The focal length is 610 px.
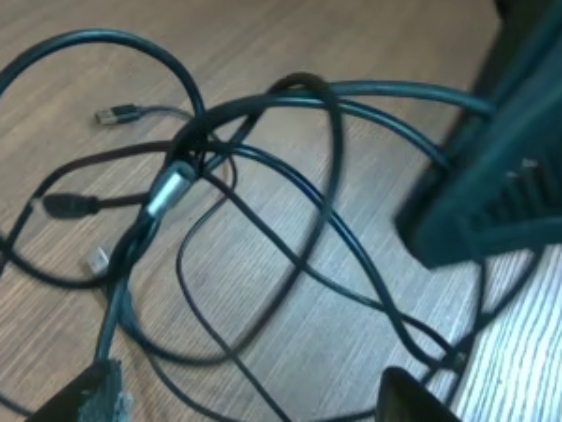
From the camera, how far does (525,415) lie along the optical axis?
46.2cm

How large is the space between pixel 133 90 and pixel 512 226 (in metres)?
0.353

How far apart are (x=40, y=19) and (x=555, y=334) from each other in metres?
0.482

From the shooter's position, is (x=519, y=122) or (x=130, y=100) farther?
(x=130, y=100)

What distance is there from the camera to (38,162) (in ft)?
1.303

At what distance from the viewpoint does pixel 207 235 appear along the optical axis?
1.389 ft

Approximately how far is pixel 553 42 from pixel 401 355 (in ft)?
1.061

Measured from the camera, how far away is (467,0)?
0.698m

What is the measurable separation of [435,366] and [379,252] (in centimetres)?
9.3

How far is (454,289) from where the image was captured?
19.29 inches

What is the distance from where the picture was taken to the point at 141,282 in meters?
0.390

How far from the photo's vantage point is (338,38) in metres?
0.577

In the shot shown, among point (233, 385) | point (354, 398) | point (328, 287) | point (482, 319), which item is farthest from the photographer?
point (482, 319)

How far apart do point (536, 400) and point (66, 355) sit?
1.131 ft

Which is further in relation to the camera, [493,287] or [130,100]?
[493,287]

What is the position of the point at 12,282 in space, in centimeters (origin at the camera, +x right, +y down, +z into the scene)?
(-16.0, 4.2, 35.6)

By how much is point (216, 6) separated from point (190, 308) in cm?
28.0

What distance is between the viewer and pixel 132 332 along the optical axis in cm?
37.2

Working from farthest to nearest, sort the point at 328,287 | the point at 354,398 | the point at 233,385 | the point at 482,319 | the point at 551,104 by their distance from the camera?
1. the point at 482,319
2. the point at 328,287
3. the point at 354,398
4. the point at 233,385
5. the point at 551,104

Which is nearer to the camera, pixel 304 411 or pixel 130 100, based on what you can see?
pixel 304 411

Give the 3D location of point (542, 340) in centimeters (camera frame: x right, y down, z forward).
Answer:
(21.1, 10.4, 50.3)

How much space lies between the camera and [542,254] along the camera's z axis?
511mm

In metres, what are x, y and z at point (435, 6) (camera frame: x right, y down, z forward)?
(0.171, -0.227, 0.668)
